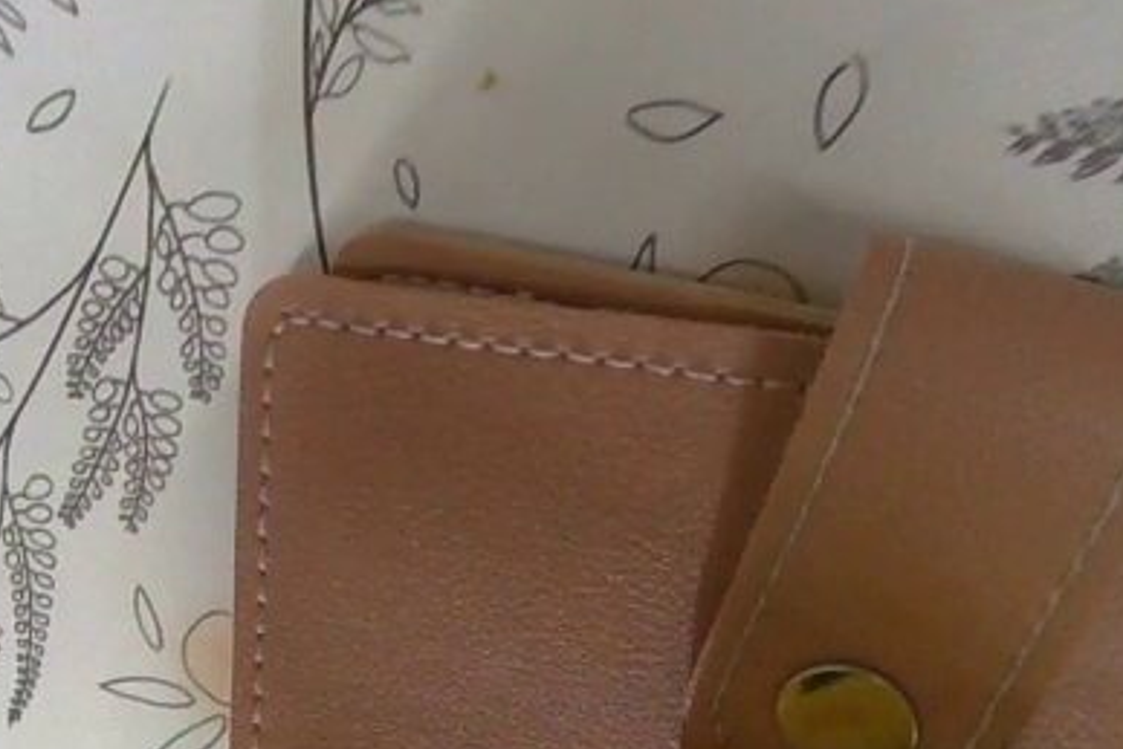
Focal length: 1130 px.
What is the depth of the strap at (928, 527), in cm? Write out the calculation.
Physical size ≈ 2.2 cm
Endpoints: (782, 467), (1095, 596)
Apparent size = sqrt((1095 - 782)^2 + (596 - 467)^2) = 339 px
Depth = focal length * physical size / apparent size = 1130 * 2.2 / 339 = 7.3 cm
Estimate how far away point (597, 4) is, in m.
0.086
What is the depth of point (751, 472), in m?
0.082
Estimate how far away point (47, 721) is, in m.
0.119
